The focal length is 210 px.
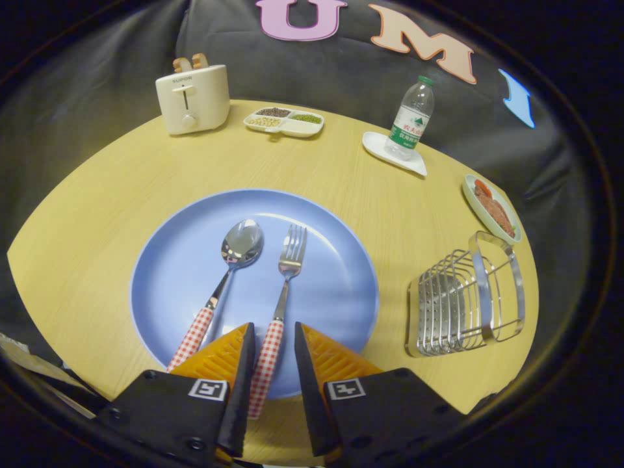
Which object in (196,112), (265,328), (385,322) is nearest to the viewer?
(265,328)

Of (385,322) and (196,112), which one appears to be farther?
(196,112)

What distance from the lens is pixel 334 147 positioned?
0.372 m

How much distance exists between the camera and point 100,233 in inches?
7.10

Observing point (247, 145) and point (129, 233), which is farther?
point (247, 145)

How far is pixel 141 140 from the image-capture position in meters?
0.326

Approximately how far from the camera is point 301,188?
0.925 feet

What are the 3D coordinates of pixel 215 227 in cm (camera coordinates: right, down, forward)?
(-10.0, -0.9, 20.5)

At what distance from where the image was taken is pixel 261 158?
0.313 metres

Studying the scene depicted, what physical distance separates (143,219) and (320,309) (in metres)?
0.244

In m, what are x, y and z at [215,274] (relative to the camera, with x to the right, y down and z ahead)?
(-0.088, 0.043, 0.178)

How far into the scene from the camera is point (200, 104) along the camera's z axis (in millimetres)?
283

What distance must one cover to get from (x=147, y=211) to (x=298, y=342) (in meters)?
0.256

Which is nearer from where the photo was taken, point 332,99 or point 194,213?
point 194,213

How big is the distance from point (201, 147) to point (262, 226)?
24.6 cm

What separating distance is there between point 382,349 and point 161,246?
0.242 metres

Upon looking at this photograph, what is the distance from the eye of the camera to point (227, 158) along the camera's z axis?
11.94 inches

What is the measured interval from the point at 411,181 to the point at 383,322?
285mm

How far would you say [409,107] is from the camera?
29.6 cm

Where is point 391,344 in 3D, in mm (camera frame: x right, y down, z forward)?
(85, 123, 176)

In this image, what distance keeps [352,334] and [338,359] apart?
2.75 inches

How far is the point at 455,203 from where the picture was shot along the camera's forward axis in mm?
345

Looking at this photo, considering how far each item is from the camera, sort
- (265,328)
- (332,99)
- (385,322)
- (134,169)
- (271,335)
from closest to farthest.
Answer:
(271,335)
(265,328)
(385,322)
(134,169)
(332,99)
